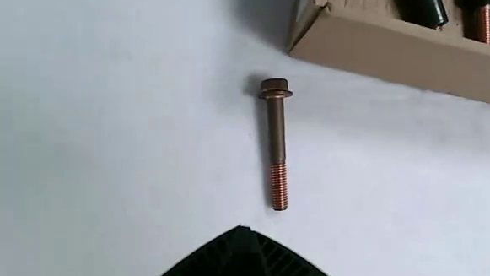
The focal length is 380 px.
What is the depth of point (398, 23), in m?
0.180
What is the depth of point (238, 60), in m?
0.235
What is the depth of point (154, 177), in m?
0.222
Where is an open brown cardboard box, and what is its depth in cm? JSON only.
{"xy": [405, 52], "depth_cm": 20.1}
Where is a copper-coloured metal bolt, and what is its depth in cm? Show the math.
Position in the image: (276, 143)
Opposite edges: (275, 78), (275, 209)
Size in the image = 209 − 78 = 131 px
Real size ≈ 7.7 cm
Distance from the camera = focal length × real size / size in the image = 380 × 7.7 / 131 = 22.3 cm
